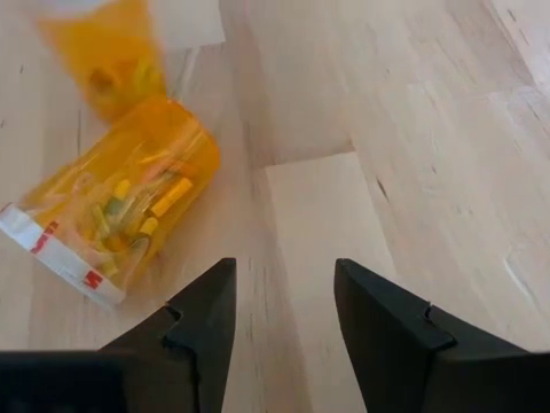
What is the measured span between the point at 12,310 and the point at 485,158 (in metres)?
0.193

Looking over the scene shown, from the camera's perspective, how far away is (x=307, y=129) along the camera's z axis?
6.41 inches

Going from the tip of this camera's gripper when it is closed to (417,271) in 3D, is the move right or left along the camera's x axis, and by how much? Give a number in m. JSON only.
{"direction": "right", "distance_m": 0.047}

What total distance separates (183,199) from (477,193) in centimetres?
11.4

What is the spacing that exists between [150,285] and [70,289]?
3.0 centimetres

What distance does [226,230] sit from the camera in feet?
0.465

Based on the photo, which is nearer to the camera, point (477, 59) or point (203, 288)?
point (203, 288)

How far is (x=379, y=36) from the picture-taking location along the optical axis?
7.42 inches

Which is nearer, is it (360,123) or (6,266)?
(6,266)

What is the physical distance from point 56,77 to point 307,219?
144mm

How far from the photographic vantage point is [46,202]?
0.102 metres

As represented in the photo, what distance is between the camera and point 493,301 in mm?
130

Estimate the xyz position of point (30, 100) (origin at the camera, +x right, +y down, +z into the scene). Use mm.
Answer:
(-119, -51, 171)

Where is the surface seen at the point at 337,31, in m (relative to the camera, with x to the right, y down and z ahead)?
(0.032, -0.089, 0.190)

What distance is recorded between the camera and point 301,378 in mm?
119

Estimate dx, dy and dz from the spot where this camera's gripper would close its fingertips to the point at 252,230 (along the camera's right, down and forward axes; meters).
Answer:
(-0.013, -0.010, 0.032)

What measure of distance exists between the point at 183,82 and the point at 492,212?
5.71 inches

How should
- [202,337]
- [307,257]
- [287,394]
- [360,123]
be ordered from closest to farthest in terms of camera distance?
[202,337] < [287,394] < [307,257] < [360,123]

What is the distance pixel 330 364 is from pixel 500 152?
0.112 m

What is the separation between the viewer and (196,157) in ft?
0.422

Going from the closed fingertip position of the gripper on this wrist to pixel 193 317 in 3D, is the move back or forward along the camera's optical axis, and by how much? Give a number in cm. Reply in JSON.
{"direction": "back", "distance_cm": 4.3}

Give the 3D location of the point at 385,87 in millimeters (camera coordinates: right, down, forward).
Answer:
(51, -55, 173)

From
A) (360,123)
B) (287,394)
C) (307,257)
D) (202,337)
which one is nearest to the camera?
(202,337)

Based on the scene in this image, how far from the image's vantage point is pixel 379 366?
0.077 metres

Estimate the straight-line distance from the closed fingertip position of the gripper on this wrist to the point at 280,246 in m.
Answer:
0.030

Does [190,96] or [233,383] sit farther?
[190,96]

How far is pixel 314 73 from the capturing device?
0.177 meters
